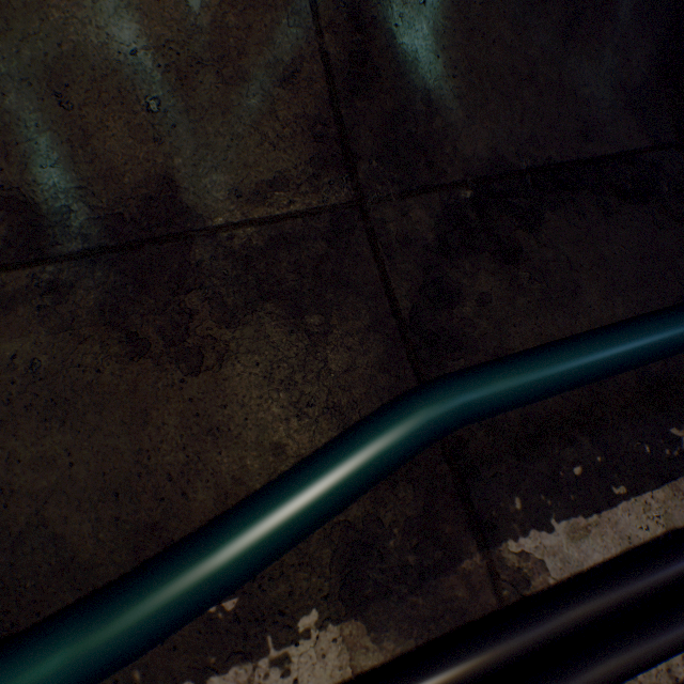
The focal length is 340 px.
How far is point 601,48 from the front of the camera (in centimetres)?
118

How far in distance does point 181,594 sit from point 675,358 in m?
1.39

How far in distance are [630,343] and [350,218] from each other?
785 millimetres

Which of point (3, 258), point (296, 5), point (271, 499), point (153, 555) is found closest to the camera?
point (271, 499)

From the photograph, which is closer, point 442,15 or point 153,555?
point 153,555

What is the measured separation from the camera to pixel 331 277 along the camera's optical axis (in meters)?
0.95

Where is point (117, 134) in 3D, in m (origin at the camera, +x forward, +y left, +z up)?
(0.89, 0.59, 0.54)

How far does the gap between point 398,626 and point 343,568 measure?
0.16 meters

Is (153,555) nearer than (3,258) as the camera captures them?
Yes

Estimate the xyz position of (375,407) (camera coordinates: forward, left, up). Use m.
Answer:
(0.87, -0.09, -0.17)

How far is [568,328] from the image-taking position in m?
1.00

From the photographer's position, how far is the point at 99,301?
2.78ft

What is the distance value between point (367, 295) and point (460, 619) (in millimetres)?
785

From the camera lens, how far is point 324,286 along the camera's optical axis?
938mm

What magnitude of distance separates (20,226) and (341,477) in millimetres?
979

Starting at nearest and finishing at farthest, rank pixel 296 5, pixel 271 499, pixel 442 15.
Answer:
pixel 271 499
pixel 296 5
pixel 442 15

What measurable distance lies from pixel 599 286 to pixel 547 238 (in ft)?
0.70

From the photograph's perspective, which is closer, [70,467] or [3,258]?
[70,467]

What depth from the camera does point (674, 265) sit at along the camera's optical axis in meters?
1.11

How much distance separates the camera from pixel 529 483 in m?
0.86

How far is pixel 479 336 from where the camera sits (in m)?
0.96

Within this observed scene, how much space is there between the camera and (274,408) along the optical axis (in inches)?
33.2

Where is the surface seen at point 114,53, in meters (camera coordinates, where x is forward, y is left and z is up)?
(0.88, 0.58, 0.74)
